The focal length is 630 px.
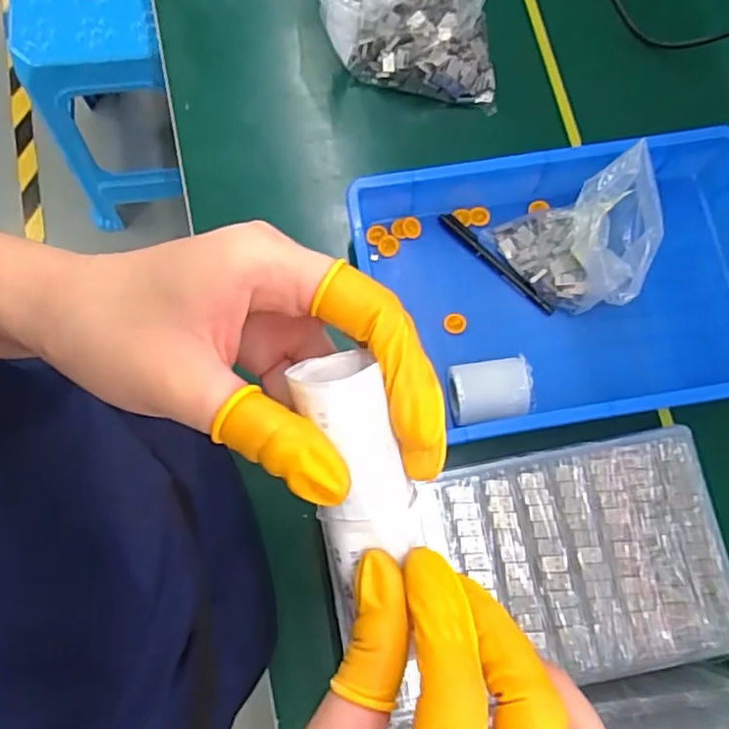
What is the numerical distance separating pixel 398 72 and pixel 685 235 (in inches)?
12.71

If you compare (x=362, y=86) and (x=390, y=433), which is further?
(x=362, y=86)

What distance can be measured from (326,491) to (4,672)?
0.136 metres

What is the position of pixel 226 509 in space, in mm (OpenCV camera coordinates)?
(-104, 109, 474)

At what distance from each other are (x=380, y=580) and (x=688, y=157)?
22.42 inches

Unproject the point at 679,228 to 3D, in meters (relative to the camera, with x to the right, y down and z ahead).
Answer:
(0.305, -0.132, 0.615)

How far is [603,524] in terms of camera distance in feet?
1.561

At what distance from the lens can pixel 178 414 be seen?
0.608 ft

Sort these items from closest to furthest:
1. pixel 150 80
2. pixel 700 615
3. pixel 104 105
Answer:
pixel 700 615 → pixel 150 80 → pixel 104 105

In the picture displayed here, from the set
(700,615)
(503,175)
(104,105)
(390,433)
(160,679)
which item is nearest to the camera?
(390,433)

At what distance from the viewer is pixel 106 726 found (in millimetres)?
274

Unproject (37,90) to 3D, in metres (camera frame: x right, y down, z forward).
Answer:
(-0.558, -0.467, 1.088)

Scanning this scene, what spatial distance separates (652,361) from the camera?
0.590 meters

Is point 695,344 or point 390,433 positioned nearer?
point 390,433

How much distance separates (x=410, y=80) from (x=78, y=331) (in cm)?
53.5

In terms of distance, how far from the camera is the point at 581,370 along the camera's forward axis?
0.582 meters

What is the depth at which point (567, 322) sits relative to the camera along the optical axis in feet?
1.931

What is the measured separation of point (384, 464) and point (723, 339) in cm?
52.8

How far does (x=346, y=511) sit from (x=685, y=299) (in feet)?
1.732

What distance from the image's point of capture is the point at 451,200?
0.602 meters

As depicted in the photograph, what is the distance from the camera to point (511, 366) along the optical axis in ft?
1.751

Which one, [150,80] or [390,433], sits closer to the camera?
[390,433]

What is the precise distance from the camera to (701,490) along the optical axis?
48.6cm
